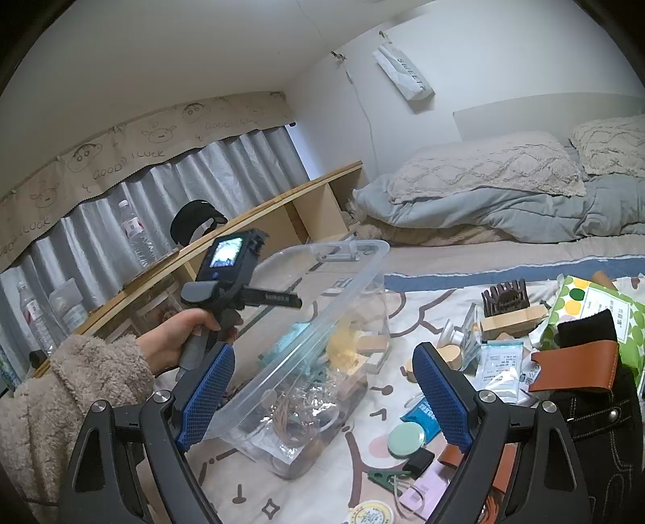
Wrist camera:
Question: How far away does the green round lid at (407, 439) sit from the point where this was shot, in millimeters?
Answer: In camera coordinates, the green round lid at (407, 439) has a depth of 249 millimeters.

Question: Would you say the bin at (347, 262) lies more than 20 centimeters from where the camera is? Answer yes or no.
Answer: yes

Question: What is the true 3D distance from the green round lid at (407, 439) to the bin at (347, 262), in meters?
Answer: distance from the green round lid at (407, 439) to the bin at (347, 262) is roughly 0.319 meters

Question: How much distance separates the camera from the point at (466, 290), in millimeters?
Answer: Seen from the camera, the point at (466, 290) lies at a depth of 429 millimeters.

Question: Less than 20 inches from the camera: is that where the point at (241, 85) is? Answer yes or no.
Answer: no

